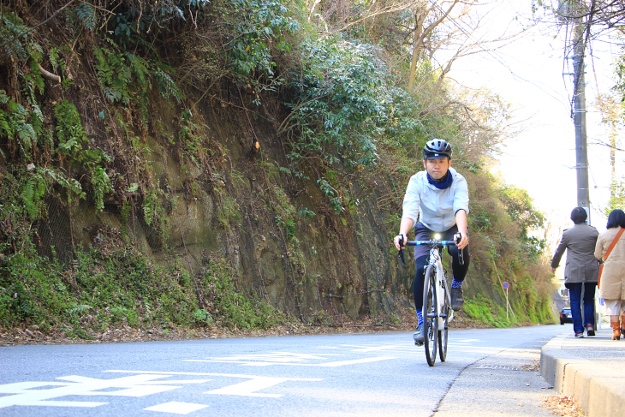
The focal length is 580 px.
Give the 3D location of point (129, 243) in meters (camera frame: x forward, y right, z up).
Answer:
(10.62, -3.32, -0.64)

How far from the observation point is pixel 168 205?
11.8 metres

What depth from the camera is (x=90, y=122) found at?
35.1 feet

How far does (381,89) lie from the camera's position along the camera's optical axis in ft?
54.7

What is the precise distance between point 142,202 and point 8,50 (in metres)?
3.48

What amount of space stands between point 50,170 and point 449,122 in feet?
57.0

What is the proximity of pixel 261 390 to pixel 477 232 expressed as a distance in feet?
84.1

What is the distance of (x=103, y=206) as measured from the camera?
10.0m

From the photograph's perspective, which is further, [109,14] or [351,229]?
[351,229]

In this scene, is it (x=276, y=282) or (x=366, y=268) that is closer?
(x=276, y=282)

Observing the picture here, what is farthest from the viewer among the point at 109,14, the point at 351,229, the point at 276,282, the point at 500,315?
the point at 500,315

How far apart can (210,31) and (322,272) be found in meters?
7.02

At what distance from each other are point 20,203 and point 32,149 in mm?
1034

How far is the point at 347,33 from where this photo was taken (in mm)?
20000

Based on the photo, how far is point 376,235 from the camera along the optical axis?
20.5m

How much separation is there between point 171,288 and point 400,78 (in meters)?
15.3

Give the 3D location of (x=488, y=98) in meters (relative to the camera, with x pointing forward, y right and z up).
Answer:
(28.53, 8.60, 5.40)

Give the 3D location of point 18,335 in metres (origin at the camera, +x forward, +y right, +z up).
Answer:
(7.68, -3.87, -1.67)

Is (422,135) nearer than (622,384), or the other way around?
(622,384)

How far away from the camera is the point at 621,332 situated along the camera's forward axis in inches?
359

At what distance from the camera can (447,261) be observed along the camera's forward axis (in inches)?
1017

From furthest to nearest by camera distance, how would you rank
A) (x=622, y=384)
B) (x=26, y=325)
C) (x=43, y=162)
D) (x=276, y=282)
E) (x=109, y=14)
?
(x=276, y=282)
(x=109, y=14)
(x=43, y=162)
(x=26, y=325)
(x=622, y=384)

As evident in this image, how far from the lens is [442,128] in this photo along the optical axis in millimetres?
22703
